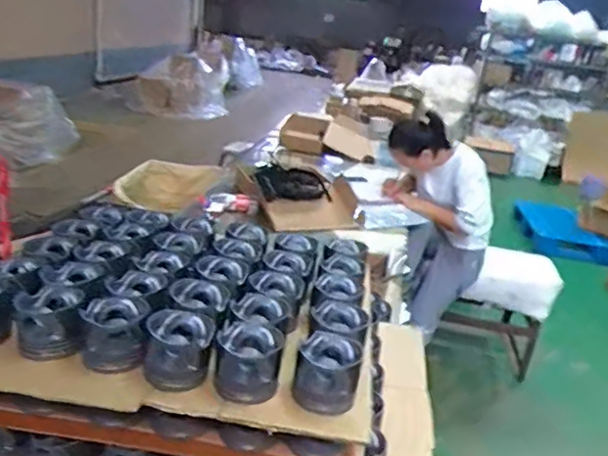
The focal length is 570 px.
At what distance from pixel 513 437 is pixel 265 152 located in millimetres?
1718

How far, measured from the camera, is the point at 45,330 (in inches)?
30.31

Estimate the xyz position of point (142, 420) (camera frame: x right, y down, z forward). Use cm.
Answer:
(-22.4, 26.7, 78.8)

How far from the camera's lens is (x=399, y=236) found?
216.8 cm

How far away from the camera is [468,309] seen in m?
2.837

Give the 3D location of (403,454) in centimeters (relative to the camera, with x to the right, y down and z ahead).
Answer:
(16.7, 37.9, 94.8)

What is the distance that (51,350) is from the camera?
0.777 metres

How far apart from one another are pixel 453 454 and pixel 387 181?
1211 mm

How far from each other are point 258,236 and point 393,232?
1.100 m

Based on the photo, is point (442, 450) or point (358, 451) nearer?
point (358, 451)

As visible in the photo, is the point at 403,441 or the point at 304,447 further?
the point at 403,441

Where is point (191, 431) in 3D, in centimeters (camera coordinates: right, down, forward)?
(-15.6, 28.1, 78.4)

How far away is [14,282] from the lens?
844 millimetres

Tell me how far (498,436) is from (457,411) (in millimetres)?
240

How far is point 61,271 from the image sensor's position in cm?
87.6

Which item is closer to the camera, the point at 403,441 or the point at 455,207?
the point at 403,441

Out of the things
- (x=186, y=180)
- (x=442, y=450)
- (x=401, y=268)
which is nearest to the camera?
(x=401, y=268)

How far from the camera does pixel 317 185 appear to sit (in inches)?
91.11

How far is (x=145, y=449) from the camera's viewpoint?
77.8 centimetres

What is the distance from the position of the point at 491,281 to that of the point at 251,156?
1354 millimetres

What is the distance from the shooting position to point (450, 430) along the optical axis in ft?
7.363

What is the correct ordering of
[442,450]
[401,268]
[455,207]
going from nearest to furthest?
1. [401,268]
2. [442,450]
3. [455,207]

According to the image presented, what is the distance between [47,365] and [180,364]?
186 millimetres
